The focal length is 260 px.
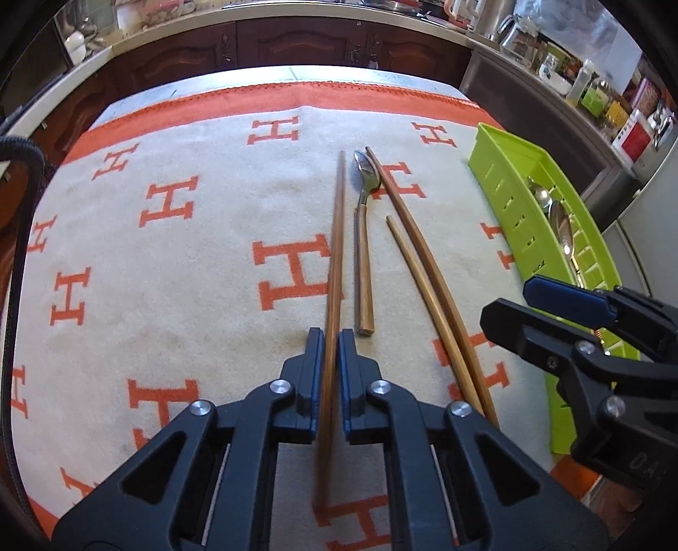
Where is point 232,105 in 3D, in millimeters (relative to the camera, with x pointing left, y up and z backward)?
(113, 182, -240)

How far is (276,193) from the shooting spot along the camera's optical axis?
17.6cm

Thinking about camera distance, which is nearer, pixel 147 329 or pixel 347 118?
pixel 147 329

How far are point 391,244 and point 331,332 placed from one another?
71mm

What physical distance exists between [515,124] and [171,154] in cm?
82.4

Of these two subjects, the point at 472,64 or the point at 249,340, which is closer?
the point at 249,340

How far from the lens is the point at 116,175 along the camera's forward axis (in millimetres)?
173

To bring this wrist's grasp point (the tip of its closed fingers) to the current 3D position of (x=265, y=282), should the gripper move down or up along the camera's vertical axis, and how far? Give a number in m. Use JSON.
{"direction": "up", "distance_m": 0.025}

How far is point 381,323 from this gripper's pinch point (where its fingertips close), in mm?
28

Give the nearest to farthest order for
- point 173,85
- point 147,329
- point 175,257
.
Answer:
point 147,329 → point 175,257 → point 173,85

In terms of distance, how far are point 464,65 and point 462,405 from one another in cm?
103.2

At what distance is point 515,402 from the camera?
118 millimetres

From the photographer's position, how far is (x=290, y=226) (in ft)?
0.534

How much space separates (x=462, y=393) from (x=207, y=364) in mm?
139

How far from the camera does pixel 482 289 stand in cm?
15.7

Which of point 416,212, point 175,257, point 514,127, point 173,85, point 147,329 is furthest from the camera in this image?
point 514,127

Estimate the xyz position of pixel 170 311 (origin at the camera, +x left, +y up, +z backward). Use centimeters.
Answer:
(9.2, -2.6, -12.5)

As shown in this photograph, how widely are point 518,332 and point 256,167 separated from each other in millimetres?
200

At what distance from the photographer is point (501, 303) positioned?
0.087 meters

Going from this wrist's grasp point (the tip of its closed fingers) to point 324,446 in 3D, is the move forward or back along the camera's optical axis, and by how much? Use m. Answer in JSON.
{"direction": "back", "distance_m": 0.028}

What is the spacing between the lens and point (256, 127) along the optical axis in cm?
21.7

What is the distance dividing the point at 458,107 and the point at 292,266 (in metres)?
0.381

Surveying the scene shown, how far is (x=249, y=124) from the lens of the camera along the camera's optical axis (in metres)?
0.220

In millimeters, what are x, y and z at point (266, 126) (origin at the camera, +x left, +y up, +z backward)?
(63, 134, -220)

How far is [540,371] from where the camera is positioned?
0.129 m

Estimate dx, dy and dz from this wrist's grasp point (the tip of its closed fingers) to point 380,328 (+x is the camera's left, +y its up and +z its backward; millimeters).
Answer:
(-26, 1, -6)

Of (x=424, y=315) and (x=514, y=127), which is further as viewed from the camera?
(x=514, y=127)
